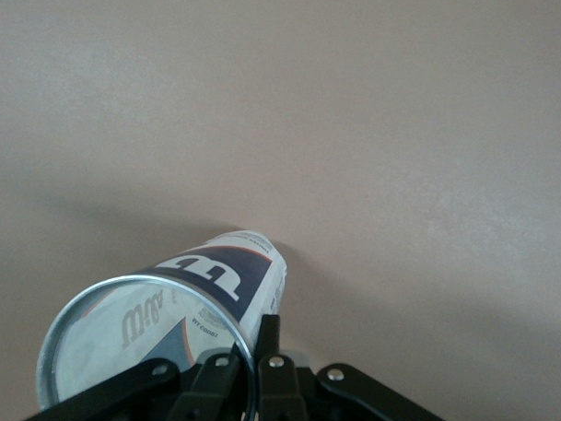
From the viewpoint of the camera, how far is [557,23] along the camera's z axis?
1.099ft

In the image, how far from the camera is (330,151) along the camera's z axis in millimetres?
344

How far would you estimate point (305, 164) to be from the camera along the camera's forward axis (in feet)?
1.131

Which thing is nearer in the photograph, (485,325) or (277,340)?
(277,340)

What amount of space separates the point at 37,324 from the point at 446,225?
417 mm

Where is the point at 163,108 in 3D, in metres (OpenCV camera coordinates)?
(-0.113, -0.099, 0.346)

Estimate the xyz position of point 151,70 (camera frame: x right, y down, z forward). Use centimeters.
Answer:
(-12.4, -13.5, 34.5)

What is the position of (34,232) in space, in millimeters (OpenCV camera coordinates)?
(-244, 22, 353)

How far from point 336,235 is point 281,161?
89 millimetres

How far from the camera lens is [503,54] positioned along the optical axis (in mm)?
337

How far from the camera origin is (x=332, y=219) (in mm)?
346

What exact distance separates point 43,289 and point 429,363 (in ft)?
1.281

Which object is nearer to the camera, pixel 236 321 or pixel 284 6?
pixel 236 321

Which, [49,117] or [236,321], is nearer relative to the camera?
[236,321]

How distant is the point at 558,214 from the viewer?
1.118ft

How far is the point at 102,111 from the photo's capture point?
0.347 meters

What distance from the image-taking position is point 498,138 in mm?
340

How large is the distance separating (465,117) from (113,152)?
342mm

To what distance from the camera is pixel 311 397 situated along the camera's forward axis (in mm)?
108

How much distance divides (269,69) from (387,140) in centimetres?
13.2

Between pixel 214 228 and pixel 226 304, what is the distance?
21.8 centimetres
